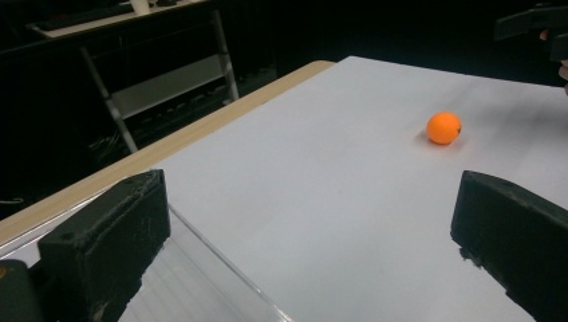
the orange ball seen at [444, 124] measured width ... 1.6in
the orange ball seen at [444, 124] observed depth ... 14.2in
